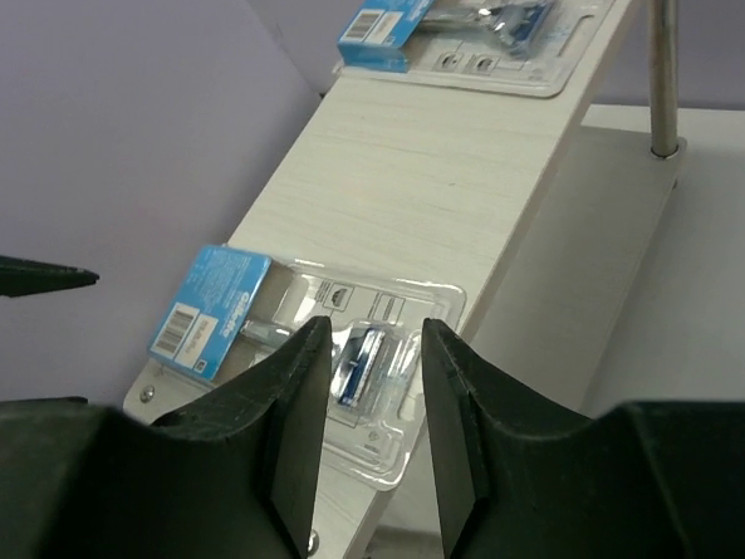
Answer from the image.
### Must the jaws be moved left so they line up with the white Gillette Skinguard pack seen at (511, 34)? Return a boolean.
False

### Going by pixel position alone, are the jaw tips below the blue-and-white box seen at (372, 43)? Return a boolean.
True.

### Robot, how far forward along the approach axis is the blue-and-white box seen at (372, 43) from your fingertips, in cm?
27.0 cm.

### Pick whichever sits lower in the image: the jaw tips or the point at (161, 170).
The jaw tips.

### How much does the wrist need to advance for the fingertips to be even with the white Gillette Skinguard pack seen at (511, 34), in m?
0.227 m.

